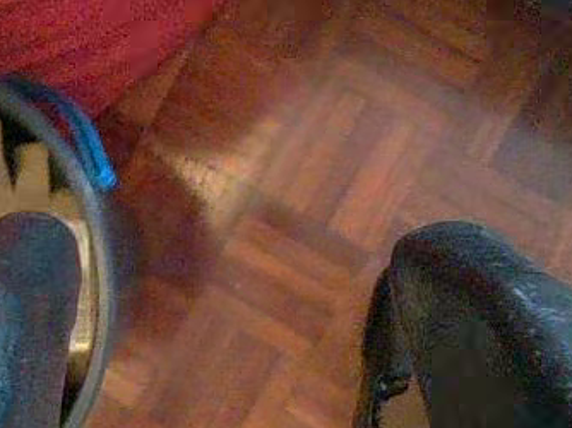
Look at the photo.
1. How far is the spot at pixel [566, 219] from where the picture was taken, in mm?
672 mm
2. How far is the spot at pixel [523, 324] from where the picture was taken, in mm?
75 mm
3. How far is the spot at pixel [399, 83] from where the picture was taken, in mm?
670 mm
